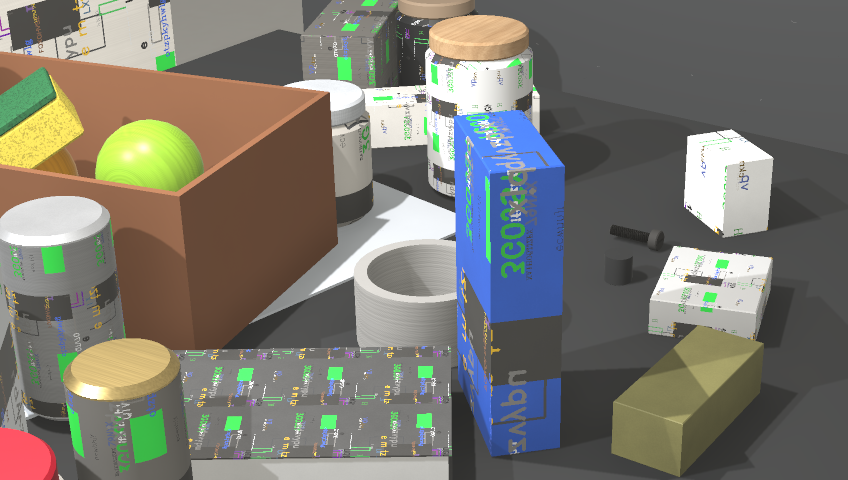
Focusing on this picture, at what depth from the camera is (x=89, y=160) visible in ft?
3.739

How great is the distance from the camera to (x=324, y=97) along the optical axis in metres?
1.025

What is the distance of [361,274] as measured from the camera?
0.931 meters

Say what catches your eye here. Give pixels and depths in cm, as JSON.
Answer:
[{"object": "can", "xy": [58, 291], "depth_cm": 82.4}]

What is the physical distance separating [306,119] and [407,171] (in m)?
0.221

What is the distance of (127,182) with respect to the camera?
3.277 feet

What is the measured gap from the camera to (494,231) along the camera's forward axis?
0.763 m

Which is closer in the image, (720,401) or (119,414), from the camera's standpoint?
(119,414)

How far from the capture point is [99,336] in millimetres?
848

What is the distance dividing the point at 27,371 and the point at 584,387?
1.101 ft

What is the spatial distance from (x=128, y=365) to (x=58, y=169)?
17.77 inches

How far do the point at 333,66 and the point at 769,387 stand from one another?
57.3 centimetres

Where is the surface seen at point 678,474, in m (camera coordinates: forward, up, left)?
(0.799, -0.130, -0.141)

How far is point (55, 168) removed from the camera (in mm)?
1073

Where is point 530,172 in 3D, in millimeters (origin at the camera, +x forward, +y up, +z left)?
(752, 35, -55)

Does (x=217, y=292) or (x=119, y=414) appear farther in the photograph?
(x=217, y=292)

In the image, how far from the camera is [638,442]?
80.8 cm

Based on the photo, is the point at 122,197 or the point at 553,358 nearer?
the point at 553,358
